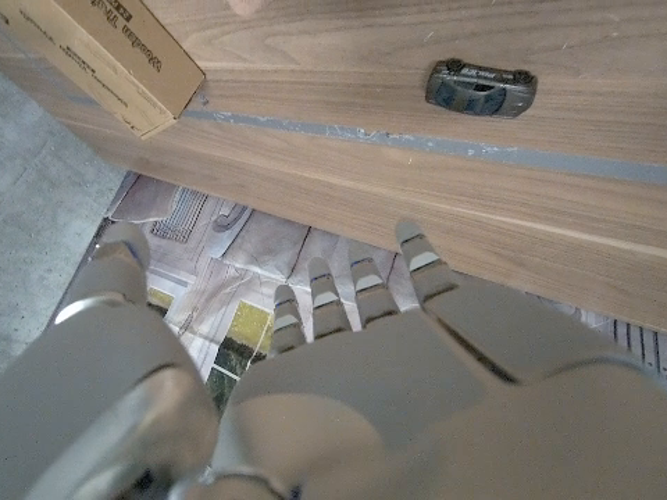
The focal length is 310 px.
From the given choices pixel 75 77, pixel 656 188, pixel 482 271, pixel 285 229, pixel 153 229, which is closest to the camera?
pixel 656 188

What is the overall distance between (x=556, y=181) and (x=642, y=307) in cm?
24.4

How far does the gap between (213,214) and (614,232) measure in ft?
2.30

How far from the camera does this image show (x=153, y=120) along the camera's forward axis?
370 mm

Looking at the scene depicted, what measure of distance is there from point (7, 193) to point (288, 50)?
0.86m

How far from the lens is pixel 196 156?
0.58 m

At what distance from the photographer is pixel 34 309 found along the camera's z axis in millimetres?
777

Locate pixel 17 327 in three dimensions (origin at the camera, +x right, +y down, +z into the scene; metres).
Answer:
(-0.890, 0.199, 0.748)

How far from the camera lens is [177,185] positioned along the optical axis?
814 millimetres

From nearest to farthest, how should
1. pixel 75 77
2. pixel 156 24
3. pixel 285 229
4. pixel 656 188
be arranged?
pixel 656 188, pixel 156 24, pixel 75 77, pixel 285 229

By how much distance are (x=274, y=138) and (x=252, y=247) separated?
0.30 metres

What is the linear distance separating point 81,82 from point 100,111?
0.904ft

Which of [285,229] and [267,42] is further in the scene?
[285,229]

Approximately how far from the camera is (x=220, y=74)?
359 millimetres

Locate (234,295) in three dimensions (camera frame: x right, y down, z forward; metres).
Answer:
(-0.212, 0.087, 0.627)

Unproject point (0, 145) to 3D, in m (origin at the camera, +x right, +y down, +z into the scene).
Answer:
(-0.794, -0.232, 0.636)

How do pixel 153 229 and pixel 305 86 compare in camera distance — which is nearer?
pixel 305 86

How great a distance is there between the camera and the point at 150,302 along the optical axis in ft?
2.26

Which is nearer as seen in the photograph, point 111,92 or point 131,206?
point 111,92

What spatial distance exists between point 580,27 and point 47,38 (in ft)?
1.57

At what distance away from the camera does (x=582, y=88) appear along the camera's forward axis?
24.3cm

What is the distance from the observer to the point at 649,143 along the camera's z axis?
0.858 feet

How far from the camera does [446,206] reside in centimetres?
41.4
